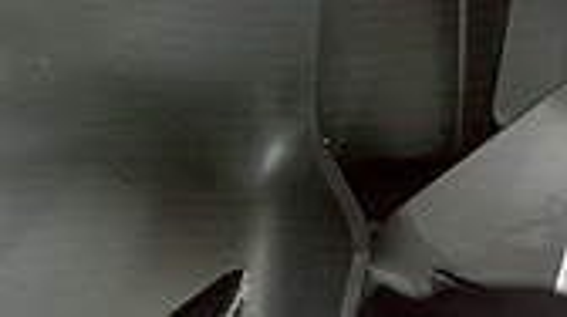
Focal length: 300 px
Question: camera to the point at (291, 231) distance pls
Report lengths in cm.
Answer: 16.1cm

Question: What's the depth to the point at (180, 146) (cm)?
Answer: 13.8cm

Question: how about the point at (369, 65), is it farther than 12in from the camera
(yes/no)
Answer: no

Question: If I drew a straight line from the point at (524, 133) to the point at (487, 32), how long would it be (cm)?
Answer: 19.5cm

